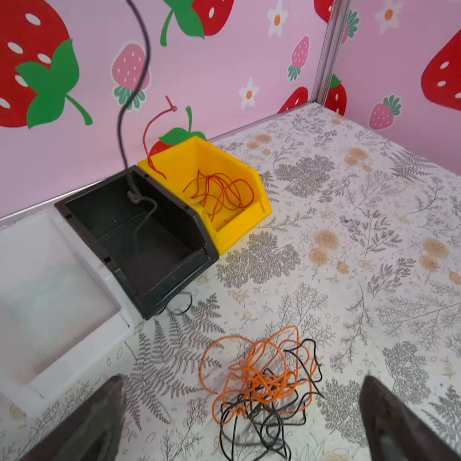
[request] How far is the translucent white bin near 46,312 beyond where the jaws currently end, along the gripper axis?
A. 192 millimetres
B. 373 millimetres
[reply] A
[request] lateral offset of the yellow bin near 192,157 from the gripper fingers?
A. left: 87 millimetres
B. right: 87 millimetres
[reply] A
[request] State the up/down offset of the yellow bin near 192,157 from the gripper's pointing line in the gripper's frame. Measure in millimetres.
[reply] up: 7 millimetres
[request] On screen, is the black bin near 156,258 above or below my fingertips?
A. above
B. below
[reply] A
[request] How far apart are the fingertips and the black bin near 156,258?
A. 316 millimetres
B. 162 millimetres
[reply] A
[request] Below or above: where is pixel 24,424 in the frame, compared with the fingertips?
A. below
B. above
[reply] A
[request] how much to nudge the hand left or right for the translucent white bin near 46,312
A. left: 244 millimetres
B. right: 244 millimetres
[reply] A
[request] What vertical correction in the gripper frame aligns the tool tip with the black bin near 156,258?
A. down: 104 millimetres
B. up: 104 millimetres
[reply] A
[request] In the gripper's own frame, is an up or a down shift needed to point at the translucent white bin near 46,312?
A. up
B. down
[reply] B
